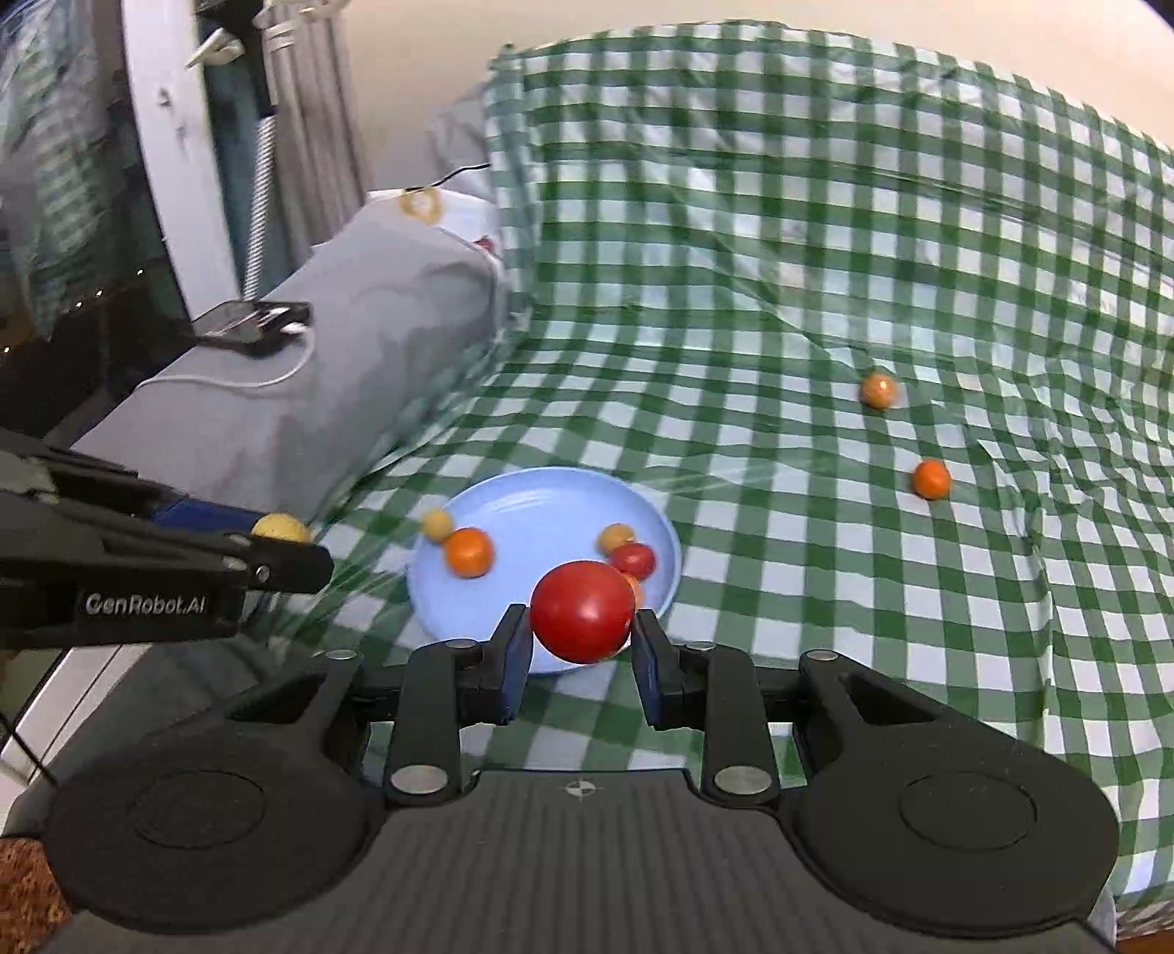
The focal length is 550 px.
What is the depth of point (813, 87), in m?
0.50
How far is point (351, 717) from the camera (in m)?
0.08
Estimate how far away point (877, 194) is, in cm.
53.9
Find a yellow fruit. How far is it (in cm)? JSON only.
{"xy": [438, 525], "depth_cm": 40.7}
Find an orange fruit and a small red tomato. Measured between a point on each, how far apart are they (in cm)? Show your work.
Orange fruit: pixel (467, 548), depth ≈ 39.9 cm
Small red tomato: pixel (642, 558), depth ≈ 39.3 cm
Gap in the image plane ≈ 12.8 cm
Depth gap = 39.9 - 39.3 = 0.6 cm
Total distance = √(gap in the image plane² + depth gap²) = √(12.8² + 0.6²) = 12.8 cm
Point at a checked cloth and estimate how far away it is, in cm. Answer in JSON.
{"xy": [743, 216], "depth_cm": 61.6}
